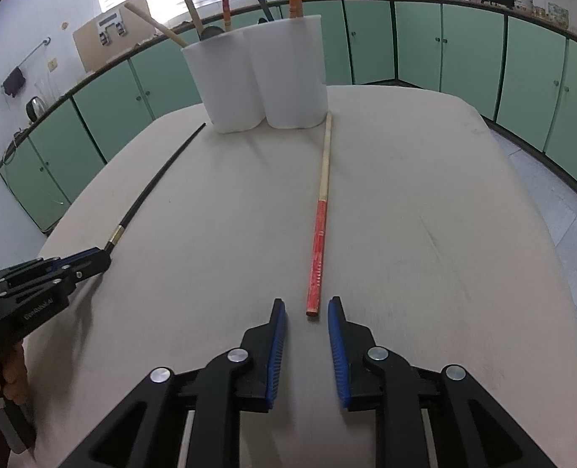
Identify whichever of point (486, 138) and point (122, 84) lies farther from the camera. point (122, 84)
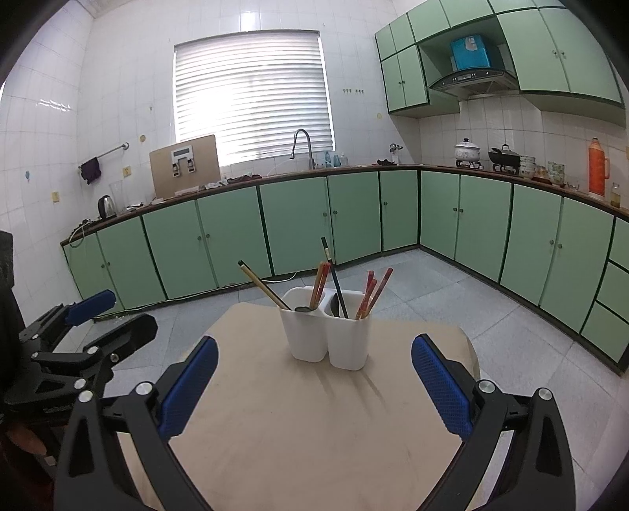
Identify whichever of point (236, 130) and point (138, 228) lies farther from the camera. point (236, 130)
